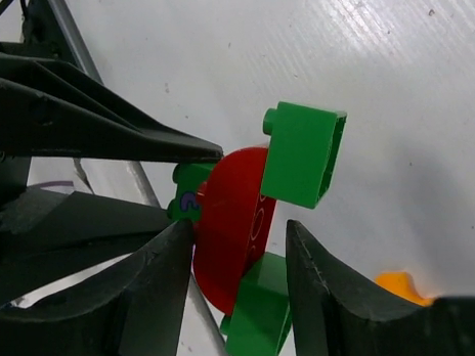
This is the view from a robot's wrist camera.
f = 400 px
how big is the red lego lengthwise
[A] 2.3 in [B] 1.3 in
A
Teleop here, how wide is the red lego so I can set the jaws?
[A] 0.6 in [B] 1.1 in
B
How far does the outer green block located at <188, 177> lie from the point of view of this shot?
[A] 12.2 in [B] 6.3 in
B
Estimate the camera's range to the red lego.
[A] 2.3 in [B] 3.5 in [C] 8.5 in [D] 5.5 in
D
